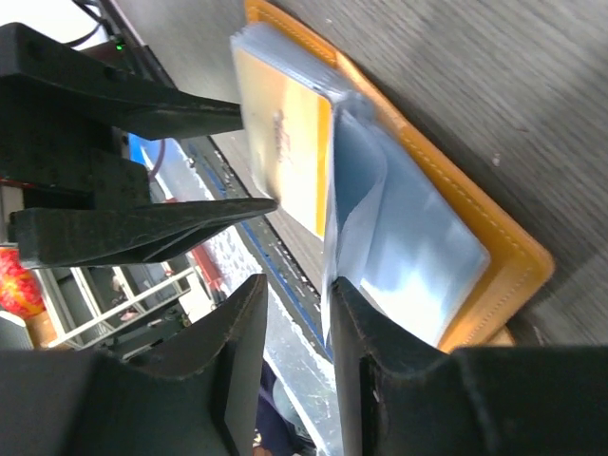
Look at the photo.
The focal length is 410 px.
How far away from the viewer does the point at (212, 367) sit? A rough figure will do.
Answer:
Approximately 7 cm
Please tell me the depth of the point at (515, 143) as seen from the camera. A rough figure will do.
Answer:
Approximately 10 cm
Of the point at (229, 193) and the point at (144, 290), which lies nearer to the camera?
Answer:
The point at (229, 193)
